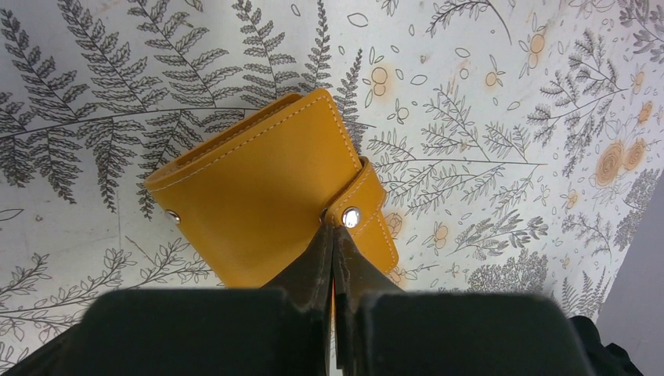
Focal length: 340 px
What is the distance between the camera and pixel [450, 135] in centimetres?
19.6cm.
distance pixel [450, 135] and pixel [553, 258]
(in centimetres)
18.5cm.
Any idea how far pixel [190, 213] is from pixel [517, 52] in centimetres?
20.1cm.
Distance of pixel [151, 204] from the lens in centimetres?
13.4cm.
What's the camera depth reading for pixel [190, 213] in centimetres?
12.5cm.
